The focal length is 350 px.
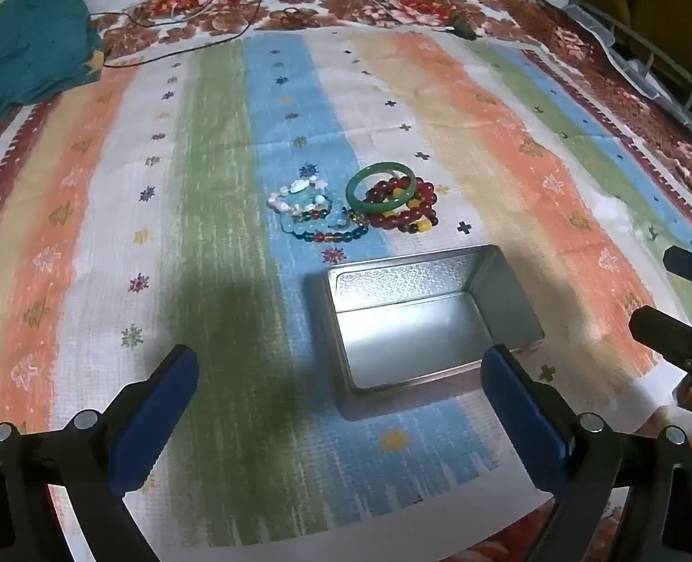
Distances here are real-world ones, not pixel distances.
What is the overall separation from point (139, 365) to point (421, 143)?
40.4 centimetres

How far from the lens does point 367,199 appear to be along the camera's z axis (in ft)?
1.188

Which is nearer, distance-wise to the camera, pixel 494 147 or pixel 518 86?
pixel 494 147

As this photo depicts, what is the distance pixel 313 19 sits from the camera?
64.9 centimetres

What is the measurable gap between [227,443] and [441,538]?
157mm

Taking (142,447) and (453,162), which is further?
(453,162)

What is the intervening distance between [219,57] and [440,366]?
0.634 m

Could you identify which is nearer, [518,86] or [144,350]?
[144,350]

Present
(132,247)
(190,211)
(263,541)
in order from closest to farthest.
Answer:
(263,541) → (132,247) → (190,211)

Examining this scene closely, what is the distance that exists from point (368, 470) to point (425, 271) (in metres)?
0.155

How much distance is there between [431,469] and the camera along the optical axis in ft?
0.691

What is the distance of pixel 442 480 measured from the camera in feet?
0.664

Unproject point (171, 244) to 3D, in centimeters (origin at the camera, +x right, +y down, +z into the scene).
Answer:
(-17.0, -3.3, 30.9)

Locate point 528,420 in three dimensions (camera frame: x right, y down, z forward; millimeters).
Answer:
(46, 36, 75)

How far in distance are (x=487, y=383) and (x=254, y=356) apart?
19.7 centimetres

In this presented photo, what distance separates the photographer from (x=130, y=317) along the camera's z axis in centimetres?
26.3

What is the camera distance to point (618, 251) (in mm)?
359

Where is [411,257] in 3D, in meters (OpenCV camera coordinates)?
(0.048, -0.017, 0.252)

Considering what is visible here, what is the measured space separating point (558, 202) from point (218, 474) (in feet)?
1.571

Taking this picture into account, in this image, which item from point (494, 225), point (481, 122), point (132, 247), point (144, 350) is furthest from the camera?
point (481, 122)

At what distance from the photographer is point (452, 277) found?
0.283 meters

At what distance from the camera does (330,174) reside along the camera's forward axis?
14.96 inches

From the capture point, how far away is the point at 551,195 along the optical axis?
1.317 ft
